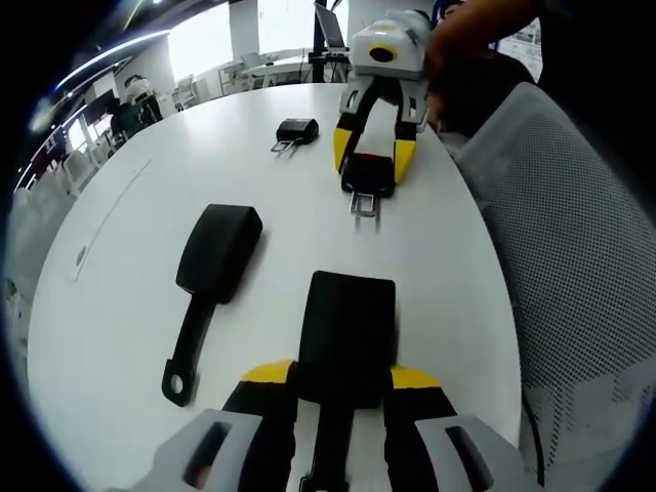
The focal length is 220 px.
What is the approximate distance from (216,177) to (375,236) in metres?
0.203

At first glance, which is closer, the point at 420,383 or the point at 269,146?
the point at 420,383

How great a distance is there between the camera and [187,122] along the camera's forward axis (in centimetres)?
39.0

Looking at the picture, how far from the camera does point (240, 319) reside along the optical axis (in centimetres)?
13.5

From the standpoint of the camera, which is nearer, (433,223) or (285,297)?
(285,297)

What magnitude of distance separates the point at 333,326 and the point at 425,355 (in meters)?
0.069

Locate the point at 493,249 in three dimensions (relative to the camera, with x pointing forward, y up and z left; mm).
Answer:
(171, 12, -150)

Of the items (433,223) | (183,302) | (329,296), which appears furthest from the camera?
(433,223)

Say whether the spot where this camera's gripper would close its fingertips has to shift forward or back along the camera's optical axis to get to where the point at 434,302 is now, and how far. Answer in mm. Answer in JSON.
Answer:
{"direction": "forward", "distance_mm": 28}

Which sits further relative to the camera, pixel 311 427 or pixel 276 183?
pixel 276 183

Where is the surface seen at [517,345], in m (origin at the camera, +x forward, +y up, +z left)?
(0.122, -0.068, -0.145)

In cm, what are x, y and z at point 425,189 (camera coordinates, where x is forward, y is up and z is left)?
(21.1, 7.9, -9.4)

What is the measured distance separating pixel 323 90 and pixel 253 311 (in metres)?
0.577

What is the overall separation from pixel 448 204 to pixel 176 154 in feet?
1.429

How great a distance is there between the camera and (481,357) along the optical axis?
4.75 inches

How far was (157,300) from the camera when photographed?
0.137 meters

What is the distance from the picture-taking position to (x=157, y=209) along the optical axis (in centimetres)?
19.8

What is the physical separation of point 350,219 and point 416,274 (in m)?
0.072

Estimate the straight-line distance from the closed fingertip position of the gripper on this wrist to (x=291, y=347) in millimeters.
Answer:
35

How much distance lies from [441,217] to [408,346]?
0.416ft

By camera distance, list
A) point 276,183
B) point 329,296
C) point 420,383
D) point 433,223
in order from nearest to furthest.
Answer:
point 420,383 < point 329,296 < point 433,223 < point 276,183

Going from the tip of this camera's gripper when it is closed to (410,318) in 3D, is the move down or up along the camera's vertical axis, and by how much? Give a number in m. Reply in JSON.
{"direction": "up", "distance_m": 0.021}

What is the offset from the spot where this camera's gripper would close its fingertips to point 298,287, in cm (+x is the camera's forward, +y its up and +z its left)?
(3.4, 4.1, 3.1)

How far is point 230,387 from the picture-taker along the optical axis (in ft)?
0.360

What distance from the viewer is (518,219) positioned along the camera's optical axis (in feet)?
0.555

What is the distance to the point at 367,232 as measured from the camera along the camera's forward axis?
0.579 feet

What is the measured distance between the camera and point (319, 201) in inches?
7.67
